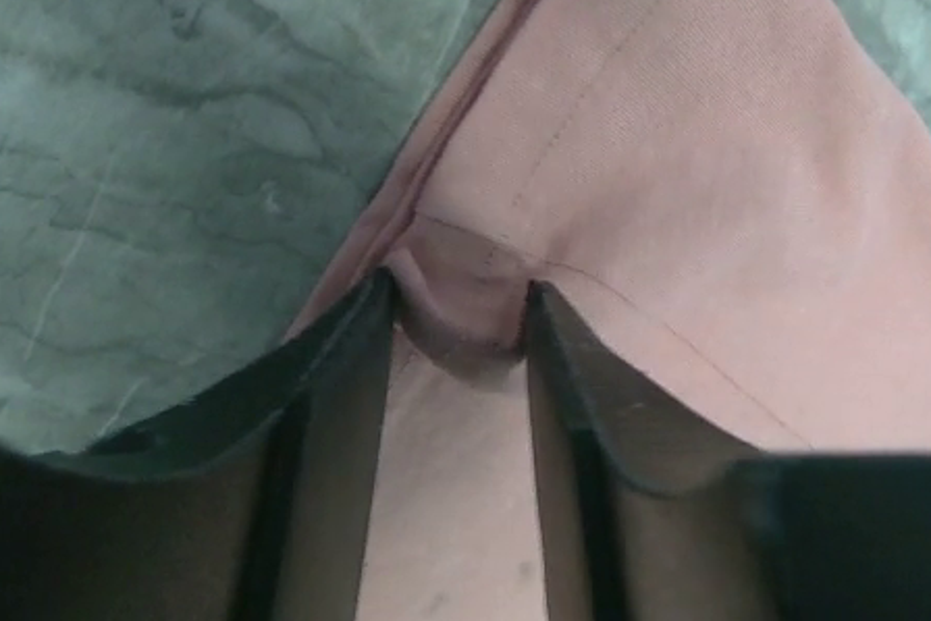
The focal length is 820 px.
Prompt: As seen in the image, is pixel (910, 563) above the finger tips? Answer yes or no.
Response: No.

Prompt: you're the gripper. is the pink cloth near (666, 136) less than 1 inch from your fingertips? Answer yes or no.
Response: No.

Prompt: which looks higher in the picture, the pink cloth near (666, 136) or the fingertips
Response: The pink cloth near (666, 136).

